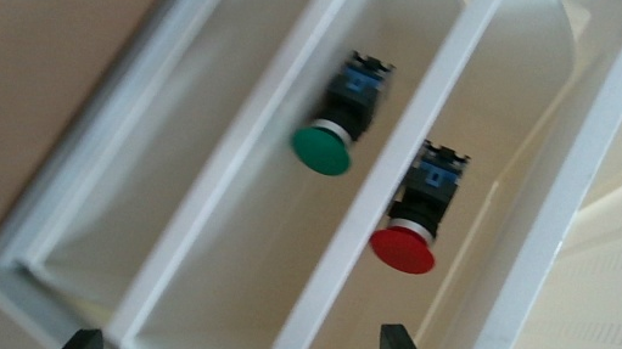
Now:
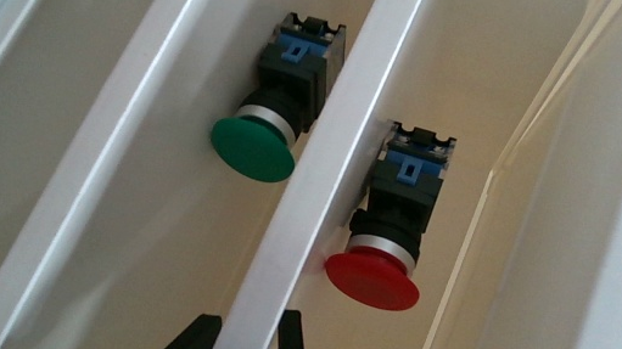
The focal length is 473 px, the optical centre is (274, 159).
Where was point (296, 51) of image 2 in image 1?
[357, 82]
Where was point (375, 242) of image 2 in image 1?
[408, 224]
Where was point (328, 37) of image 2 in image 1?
[380, 73]
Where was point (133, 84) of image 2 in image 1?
[261, 104]
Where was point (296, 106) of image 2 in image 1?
[353, 121]
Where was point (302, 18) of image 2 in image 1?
[363, 57]
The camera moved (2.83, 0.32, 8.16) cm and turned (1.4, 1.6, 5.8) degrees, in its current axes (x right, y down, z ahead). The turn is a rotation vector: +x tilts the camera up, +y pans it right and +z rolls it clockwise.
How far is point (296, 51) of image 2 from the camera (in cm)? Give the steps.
Match in image 1: (357, 82)
Lens distortion: small
Corrected for the turn = (357, 82) rotated by (-1.4, -1.6, -5.8) degrees = (336, 87)
Disparity in x = 336 - 296 = 40 px
Pixels from centre = 336 - 274 = 62 px
Depth = (focal length × move right - pixels from centre × move ahead) / disparity = (473 × 2.83 - 62 × 8.16) / 40 = (1338.59 - 505.92) / 40 = 832.67 / 40 = 20.8 cm
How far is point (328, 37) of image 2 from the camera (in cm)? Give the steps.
Match in image 1: (380, 73)
Lens distortion: small
Corrected for the turn = (380, 73) rotated by (-1.4, -1.6, -5.8) degrees = (357, 76)
Disparity in y = 76 - 37 = 39 px
Pixels from centre = 76 - 159 = -83 px
Depth = (focal length × move down - pixels from centre × move ahead) / disparity = (473 × 0.32 - (-83) × 8.16) / 39 = (151.36 - (-677.28)) / 39 = 828.64 / 39 = 21.2 cm
